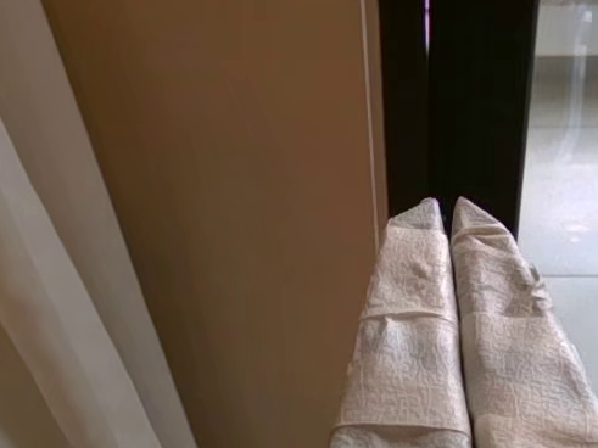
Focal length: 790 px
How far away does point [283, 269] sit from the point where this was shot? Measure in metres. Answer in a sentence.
Along the camera's viewing axis, point [283, 269] is 0.60m out.
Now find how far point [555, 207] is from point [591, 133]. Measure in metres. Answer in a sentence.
The distance of point [591, 133] from point [555, 207] is about 0.31m.
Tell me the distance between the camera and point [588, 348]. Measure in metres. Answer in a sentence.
In this image, the depth of point [588, 348] is roughly 1.42m.
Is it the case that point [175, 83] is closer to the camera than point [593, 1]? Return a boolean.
true
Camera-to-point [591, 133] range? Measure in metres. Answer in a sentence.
Judging by eye, point [591, 133] is 1.92m from the camera.
